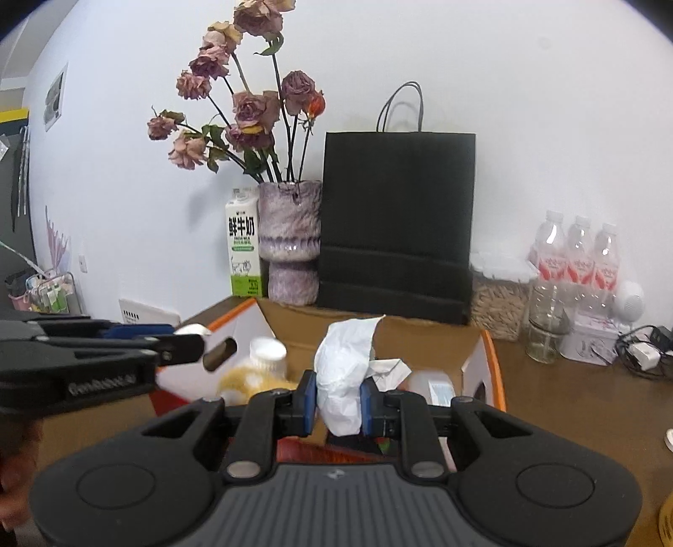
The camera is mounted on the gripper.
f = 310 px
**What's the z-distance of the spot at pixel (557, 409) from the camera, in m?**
0.310 m

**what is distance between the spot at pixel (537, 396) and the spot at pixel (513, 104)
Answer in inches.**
19.7 in

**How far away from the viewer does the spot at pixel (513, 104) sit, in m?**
0.421 m

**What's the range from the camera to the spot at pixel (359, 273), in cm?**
53.8 cm

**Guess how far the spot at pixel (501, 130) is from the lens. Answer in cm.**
45.1 cm

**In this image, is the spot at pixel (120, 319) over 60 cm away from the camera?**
yes

